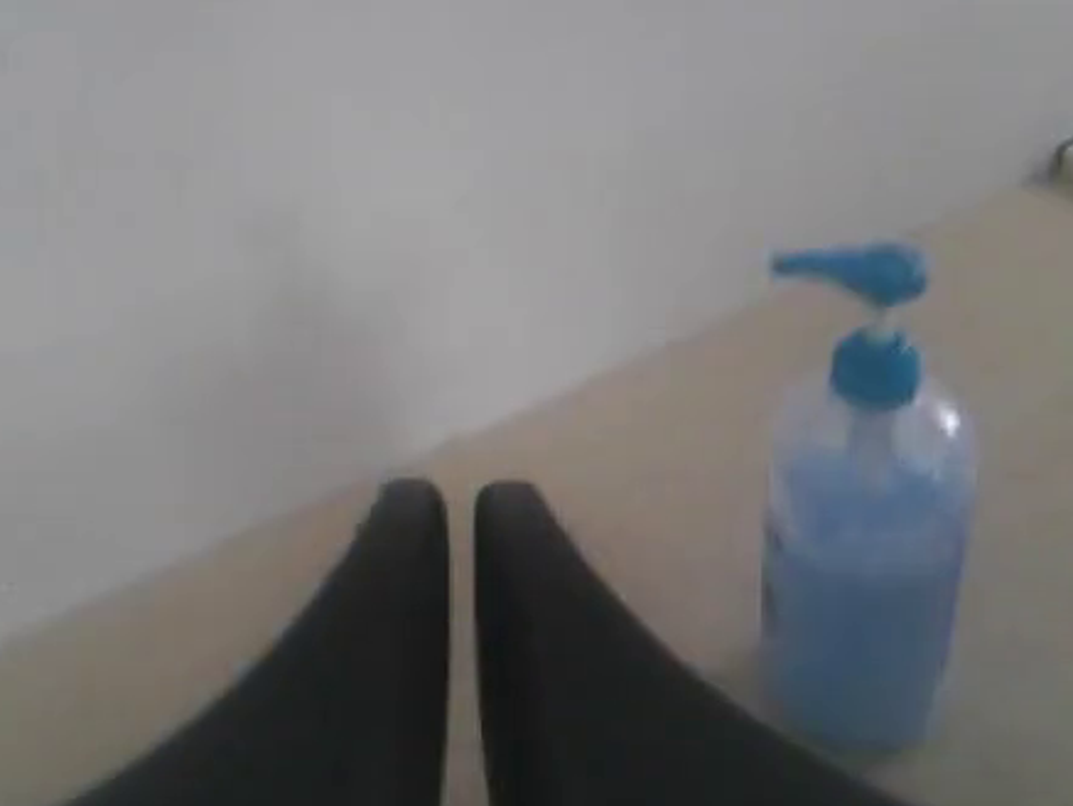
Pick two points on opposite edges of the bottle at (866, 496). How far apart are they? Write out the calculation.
Actual span ≈ 8.0 cm
Edges: (769, 494), (973, 500)
Span in the image = √((973 − 769)² + (500 − 494)²) = 204 px
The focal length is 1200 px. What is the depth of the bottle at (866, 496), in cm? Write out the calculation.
Depth = focal length × actual span ÷ span in the image = 1200 × 8.0 ÷ 204 = 47.1 cm
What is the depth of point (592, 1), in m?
0.73
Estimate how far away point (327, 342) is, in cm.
72.9
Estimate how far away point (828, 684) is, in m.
0.51
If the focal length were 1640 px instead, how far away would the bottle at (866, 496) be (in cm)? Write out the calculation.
Depth = focal length × actual span ÷ span in the image = 1640 × 8.0 ÷ 204 = 64.3 cm
